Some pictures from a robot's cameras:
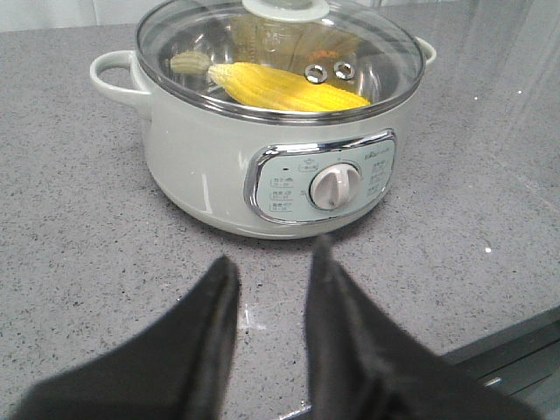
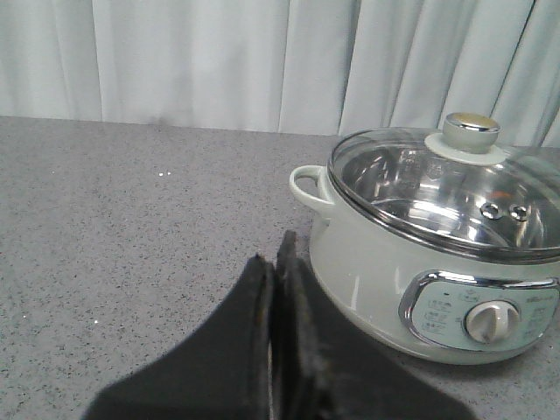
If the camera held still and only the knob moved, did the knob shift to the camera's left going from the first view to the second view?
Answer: No
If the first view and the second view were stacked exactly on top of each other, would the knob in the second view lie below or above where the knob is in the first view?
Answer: Below
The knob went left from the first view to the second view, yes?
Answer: No
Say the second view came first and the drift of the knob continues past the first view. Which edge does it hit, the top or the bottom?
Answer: The top
